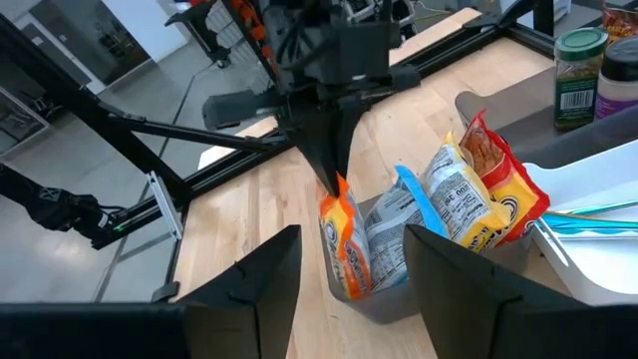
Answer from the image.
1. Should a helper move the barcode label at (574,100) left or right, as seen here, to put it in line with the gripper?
left
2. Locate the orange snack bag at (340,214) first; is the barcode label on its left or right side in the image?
right
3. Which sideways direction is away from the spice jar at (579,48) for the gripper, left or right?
left
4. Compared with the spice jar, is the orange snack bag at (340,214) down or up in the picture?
down
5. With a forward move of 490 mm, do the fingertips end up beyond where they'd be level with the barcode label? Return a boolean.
True
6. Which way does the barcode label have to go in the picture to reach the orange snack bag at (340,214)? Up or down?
down
